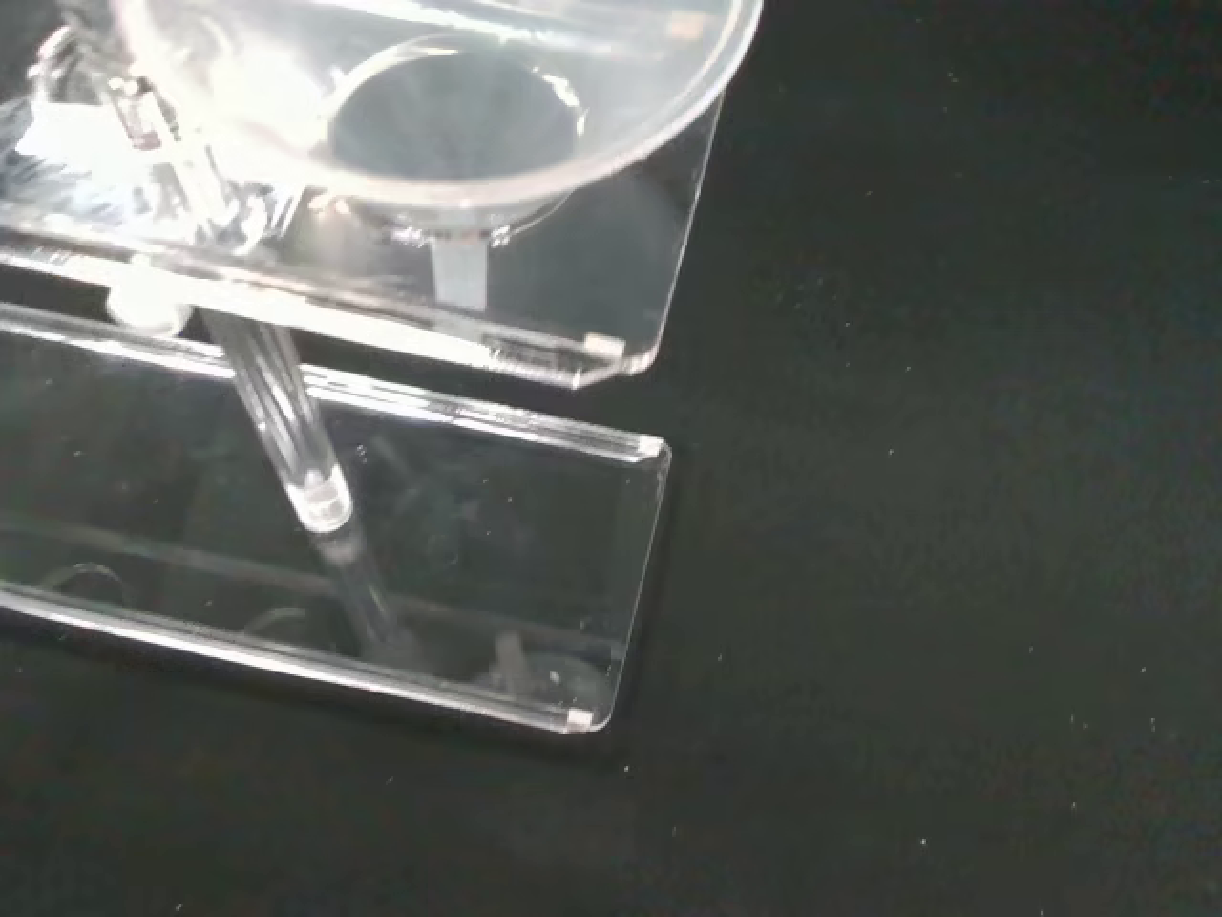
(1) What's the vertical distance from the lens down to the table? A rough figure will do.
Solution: 327 millimetres
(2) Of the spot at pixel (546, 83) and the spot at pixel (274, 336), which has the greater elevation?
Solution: the spot at pixel (546, 83)
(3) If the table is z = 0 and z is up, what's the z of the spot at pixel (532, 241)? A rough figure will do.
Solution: 179 millimetres
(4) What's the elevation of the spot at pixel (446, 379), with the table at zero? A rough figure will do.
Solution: 0 millimetres
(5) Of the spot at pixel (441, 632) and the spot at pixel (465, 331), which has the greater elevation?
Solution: the spot at pixel (465, 331)
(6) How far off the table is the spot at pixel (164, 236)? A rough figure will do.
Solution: 175 millimetres
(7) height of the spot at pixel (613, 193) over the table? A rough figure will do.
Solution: 180 millimetres
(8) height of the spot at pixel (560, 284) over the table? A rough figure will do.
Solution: 179 millimetres
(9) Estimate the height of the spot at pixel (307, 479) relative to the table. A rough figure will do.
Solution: 32 millimetres
